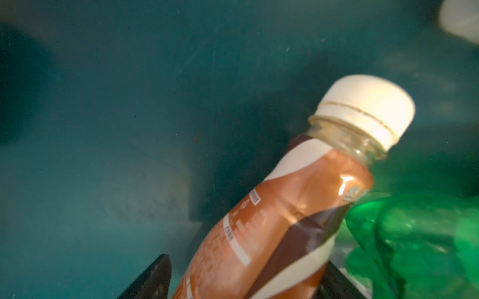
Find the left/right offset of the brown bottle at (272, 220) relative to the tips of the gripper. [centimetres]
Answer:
It comes to 1.3 centimetres right.
